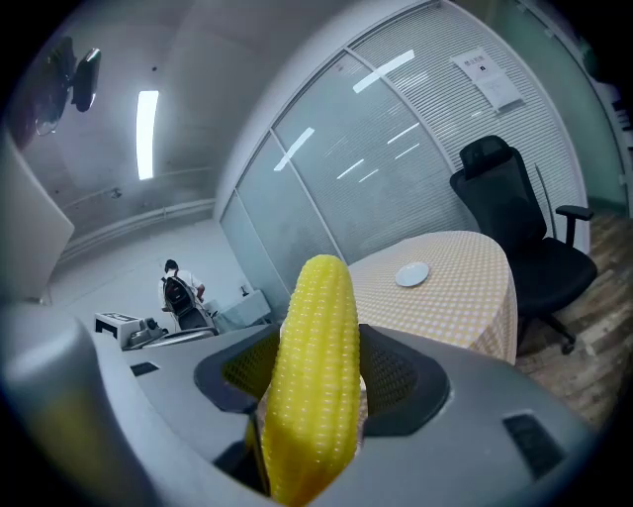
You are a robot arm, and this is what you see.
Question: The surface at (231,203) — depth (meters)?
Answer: 2.187 m

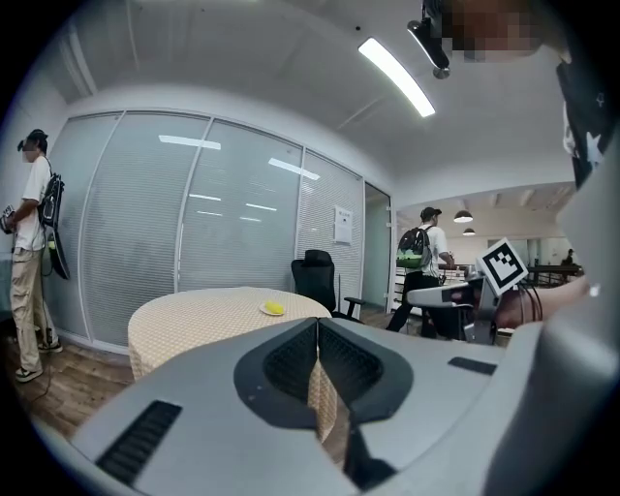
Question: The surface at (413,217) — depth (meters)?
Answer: 2.441 m

